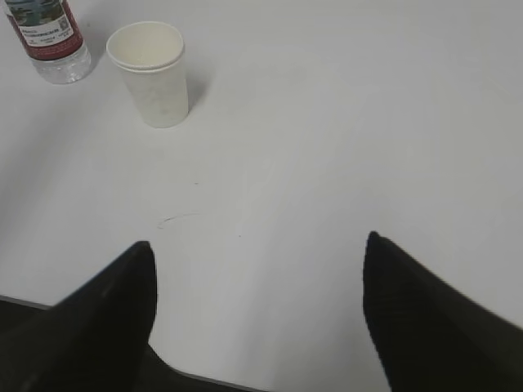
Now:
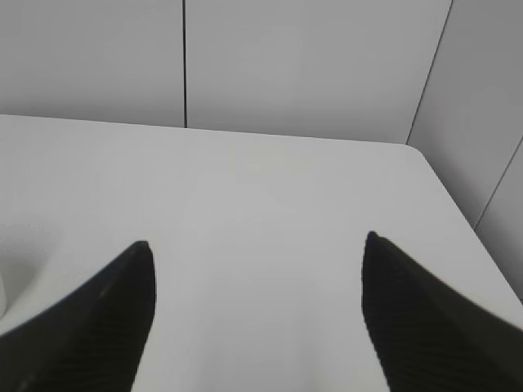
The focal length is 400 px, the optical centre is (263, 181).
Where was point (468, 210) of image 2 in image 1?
out of view
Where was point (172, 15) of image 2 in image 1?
out of view
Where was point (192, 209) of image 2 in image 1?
[320, 48]
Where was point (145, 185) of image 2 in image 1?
[278, 26]
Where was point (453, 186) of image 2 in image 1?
out of view
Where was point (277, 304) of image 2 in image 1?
[390, 128]
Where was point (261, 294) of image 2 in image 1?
[377, 120]
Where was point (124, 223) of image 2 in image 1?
[264, 57]
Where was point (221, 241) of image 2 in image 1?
[344, 77]
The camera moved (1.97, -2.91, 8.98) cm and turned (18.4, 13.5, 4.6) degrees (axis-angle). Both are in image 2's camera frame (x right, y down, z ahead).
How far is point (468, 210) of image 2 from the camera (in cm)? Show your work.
Match in image 1: out of view, so can't triangulate
Estimated depth ~ 54.5 cm
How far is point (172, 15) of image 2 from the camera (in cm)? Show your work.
Match in image 1: out of view, so can't triangulate
Estimated depth ~ 54.1 cm
